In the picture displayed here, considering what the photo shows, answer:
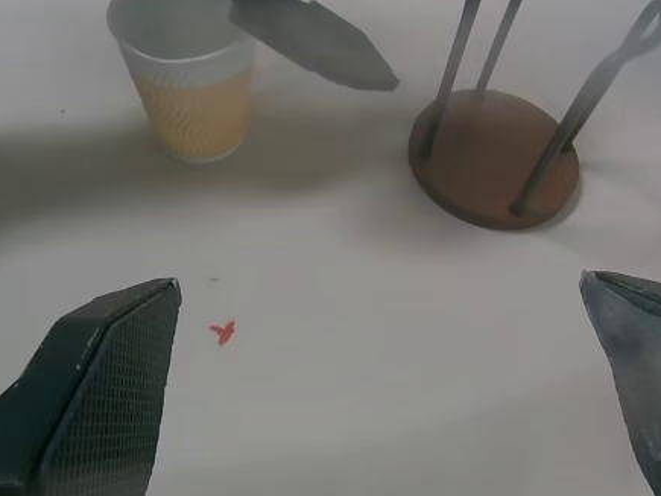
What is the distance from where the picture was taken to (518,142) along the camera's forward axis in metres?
0.377

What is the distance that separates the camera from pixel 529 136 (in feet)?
1.251

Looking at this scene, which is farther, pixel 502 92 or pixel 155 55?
pixel 502 92

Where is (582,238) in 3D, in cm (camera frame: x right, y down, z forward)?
(14.8, -0.6, 35.1)

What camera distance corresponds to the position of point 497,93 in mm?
396

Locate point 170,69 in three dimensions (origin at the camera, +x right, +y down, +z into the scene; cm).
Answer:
(-7.7, -8.6, 28.8)

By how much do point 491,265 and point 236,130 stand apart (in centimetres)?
16.3

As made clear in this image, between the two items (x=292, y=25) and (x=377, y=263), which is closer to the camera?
(x=292, y=25)

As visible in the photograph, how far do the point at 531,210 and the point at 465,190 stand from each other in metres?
0.040

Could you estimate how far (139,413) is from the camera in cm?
8.1

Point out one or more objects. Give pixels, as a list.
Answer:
- holder [496,158]

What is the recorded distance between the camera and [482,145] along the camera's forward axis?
1.221 feet

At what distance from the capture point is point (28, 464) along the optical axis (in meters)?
0.057

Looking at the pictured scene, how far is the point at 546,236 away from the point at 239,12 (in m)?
0.212

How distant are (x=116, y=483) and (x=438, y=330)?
249 mm

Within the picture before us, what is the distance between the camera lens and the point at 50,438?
0.198ft

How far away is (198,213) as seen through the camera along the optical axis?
0.332 m

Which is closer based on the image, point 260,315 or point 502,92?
point 260,315
